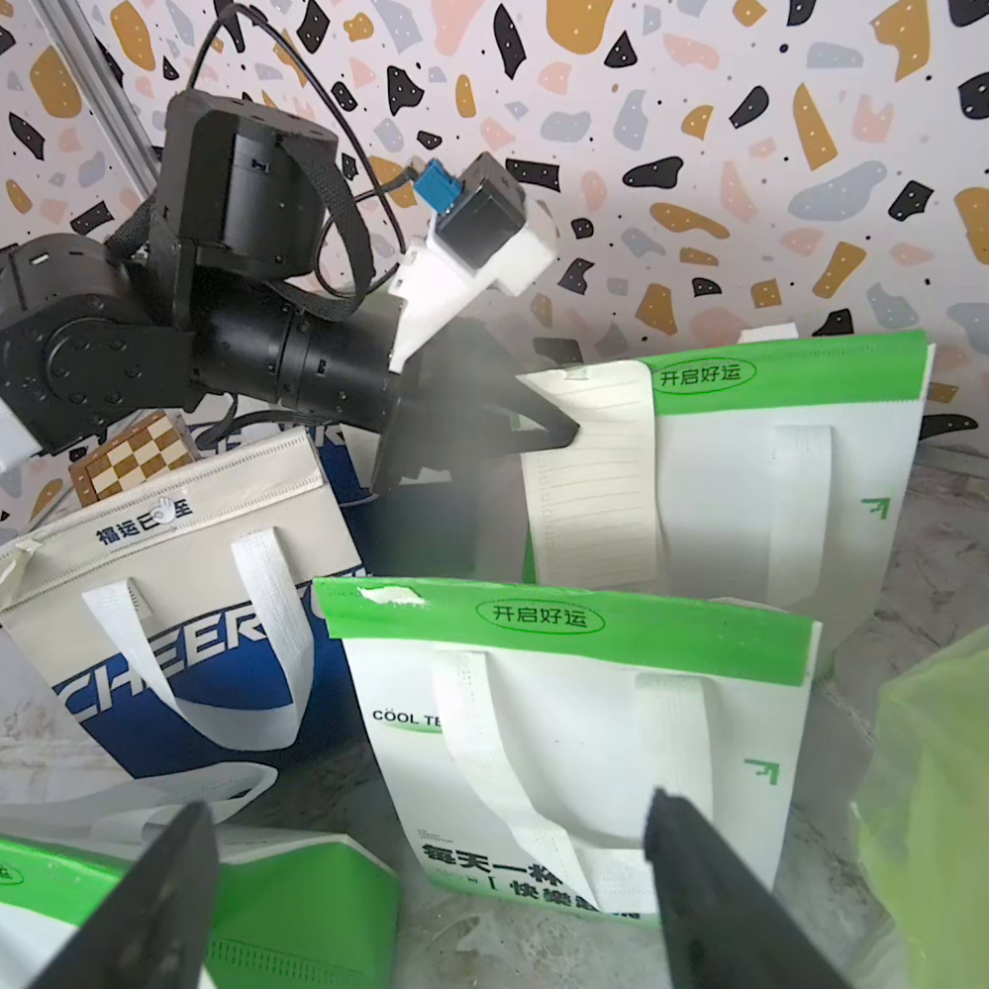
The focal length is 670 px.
tool tip to the rearmost green-and-white bag at pixel (866, 443)	344 millimetres
tool tip to the takeout receipt at pixel (589, 482)	298 millimetres
